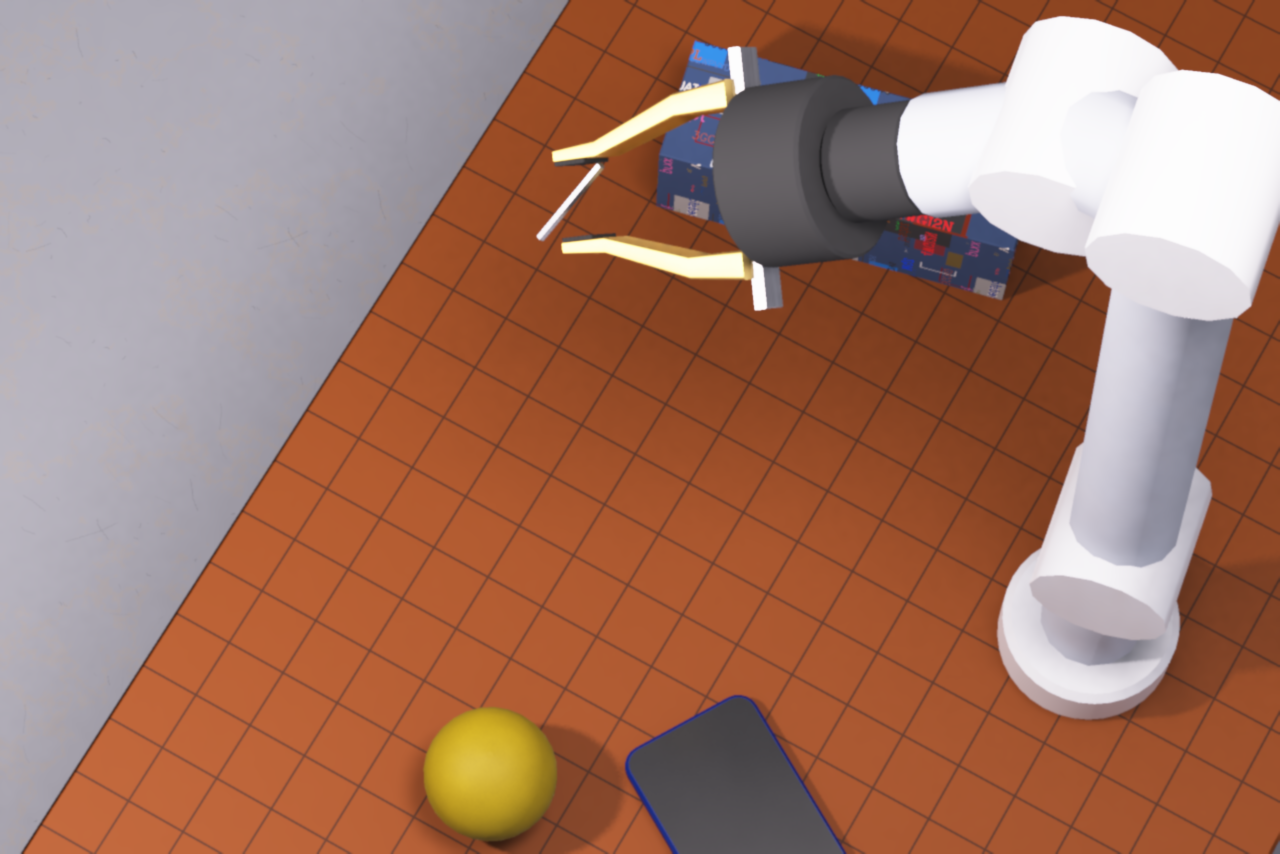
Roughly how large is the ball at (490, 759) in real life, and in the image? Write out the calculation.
Physical span ~ 6.6 cm
Endpoints: (490, 707), (490, 840)
Span in pixels = 840 - 707 = 133 px
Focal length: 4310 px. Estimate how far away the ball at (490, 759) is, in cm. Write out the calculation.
Distance = focal length * physical span / span in pixels = 4310 * 6.6 / 133 = 213.9 cm
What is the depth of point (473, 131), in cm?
297.7
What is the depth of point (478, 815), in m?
2.119
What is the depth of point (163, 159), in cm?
296.5
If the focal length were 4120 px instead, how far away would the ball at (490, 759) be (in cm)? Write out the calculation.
Distance = focal length * physical span / span in pixels = 4120 * 6.6 / 133 = 204.5 cm
